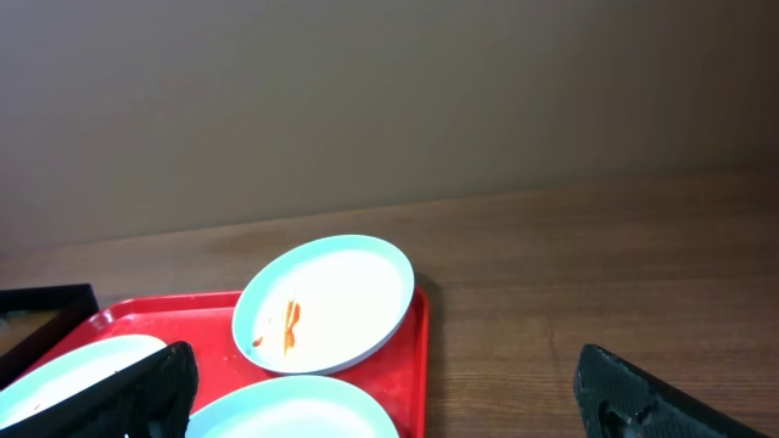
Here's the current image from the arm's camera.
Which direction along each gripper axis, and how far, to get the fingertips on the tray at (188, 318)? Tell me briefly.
Move 228 millimetres left, 220 millimetres down and 287 millimetres forward.

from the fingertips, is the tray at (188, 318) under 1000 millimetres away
Yep

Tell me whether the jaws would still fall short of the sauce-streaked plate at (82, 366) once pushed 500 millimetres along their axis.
Nope

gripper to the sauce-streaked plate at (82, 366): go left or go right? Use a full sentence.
To line up with the sauce-streaked plate at (82, 366), the gripper must shift left.

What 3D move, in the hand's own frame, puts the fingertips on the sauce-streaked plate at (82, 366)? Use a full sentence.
The gripper should go 302 millimetres left, 223 millimetres down and 216 millimetres forward.

